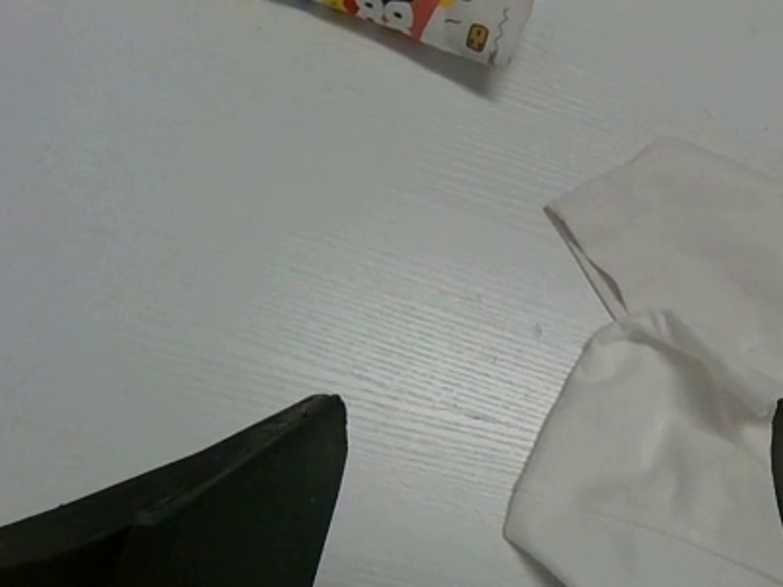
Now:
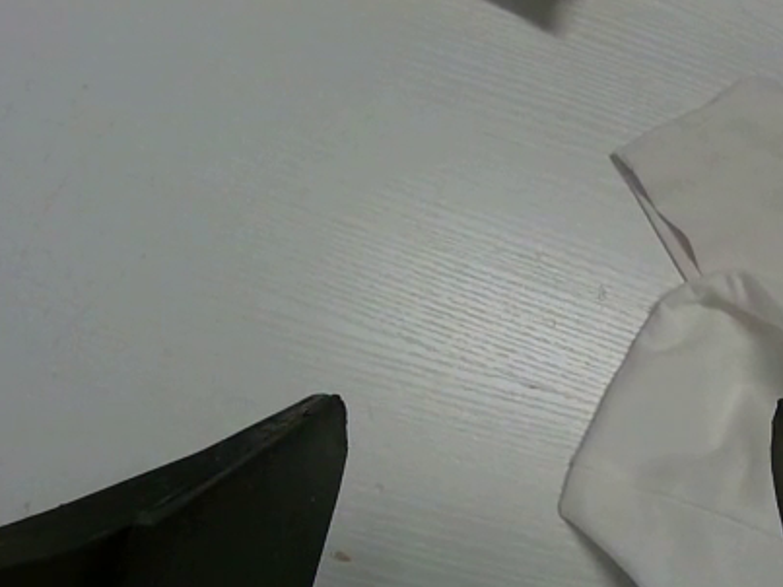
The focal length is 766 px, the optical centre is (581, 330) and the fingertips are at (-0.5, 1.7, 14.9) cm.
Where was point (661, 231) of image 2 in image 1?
[590, 274]
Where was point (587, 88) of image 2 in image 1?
[520, 147]
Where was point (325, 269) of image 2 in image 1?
[278, 312]
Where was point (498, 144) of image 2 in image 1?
[439, 197]
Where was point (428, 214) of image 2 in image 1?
[375, 261]
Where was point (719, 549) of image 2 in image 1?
[654, 562]
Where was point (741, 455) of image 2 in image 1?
[671, 475]
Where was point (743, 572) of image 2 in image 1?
[677, 583]
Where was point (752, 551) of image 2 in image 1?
[685, 562]
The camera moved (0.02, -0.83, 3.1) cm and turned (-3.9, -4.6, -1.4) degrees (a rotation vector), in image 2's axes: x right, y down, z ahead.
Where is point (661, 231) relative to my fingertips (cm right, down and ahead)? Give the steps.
Same point in image 1: (590, 274)
Lens distortion: small
Without the rotation = (590, 274) rotated by (3.9, 4.6, 1.4) degrees = (654, 222)
Parallax in y = 222 - 231 = -9 px, too small to triangulate
Depth by eye ≈ 34.9 cm
Right of the camera = (x - centre x) × depth / focal length = (661 - 581) × 34.9 / 766 = 3.6 cm
Down from the camera = (y - centre y) × depth / focal length = (231 - 330) × 34.9 / 766 = -4.5 cm
From the fingertips = (right, down, depth) - fingertips = (3.6, -4.5, 34.9) - (-0.5, 1.7, 14.9) = (4.1, -6.2, 20.0) cm
Between the fingers? no
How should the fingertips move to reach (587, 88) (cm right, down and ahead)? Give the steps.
Same point in image 1: (520, 147)
Lens distortion: small
Without the rotation = (520, 147) rotated by (3.9, 4.6, 1.4) degrees = (586, 91)
Parallax in y = 91 - 88 = 3 px, too small to triangulate
Depth by eye ≈ 35.3 cm
Right of the camera = (x - centre x) × depth / focal length = (587 - 581) × 35.3 / 766 = 0.3 cm
Down from the camera = (y - centre y) × depth / focal length = (88 - 330) × 35.3 / 766 = -11.2 cm
From the fingertips = (right, down, depth) - fingertips = (0.3, -11.2, 35.3) - (-0.5, 1.7, 14.9) = (0.8, -12.9, 20.4) cm
Between the fingers? no
